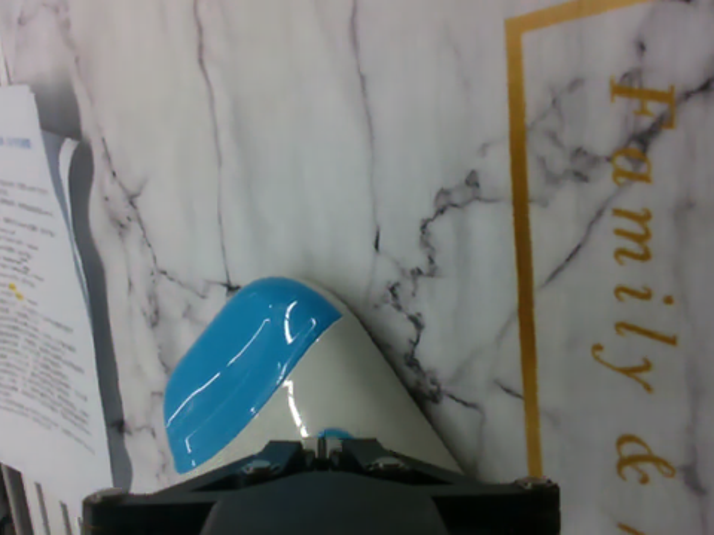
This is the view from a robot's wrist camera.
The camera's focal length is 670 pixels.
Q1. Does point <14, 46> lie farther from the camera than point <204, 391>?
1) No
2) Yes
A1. 2) Yes

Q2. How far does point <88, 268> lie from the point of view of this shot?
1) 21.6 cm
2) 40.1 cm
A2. 2) 40.1 cm

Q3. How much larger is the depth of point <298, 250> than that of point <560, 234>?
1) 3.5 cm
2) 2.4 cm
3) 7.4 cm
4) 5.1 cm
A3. 3) 7.4 cm

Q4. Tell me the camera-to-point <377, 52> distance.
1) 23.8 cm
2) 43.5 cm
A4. 1) 23.8 cm

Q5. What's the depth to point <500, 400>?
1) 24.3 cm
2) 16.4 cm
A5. 1) 24.3 cm

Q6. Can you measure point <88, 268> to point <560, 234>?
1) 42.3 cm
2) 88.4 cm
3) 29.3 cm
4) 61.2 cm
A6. 3) 29.3 cm

